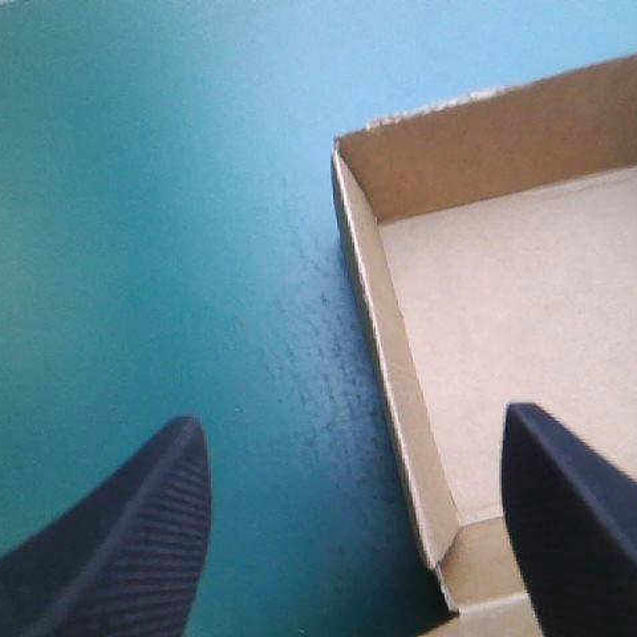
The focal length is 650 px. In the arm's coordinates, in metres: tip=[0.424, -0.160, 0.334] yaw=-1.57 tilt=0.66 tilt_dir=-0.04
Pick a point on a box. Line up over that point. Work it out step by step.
Box: at (547, 255)
Where the gripper would land: (340, 475)
Error right in the image ≈ 0.129 m
Error up in the image ≈ 0.126 m
Image right, in the arm's axes = (cos(yaw), sin(yaw)) = (cos(-1.57), sin(-1.57)) = (0.001, -1.000)
Image up, in the arm's axes = (-sin(yaw), cos(yaw)) = (1.000, 0.001)
Move = error right × image right + error up × image up = 0.129 × (0.001, -1.000) + 0.126 × (1.000, 0.001) = (0.126, -0.129) m
New position = tip + move = (0.424, -0.160) + (0.126, -0.129) = (0.550, -0.289) m
Length of the move = √(0.126² + (-0.129)²) = 0.180 m
Lined up to begin with (within 0.02 m)? 0.180 ≥ 0.02, so no
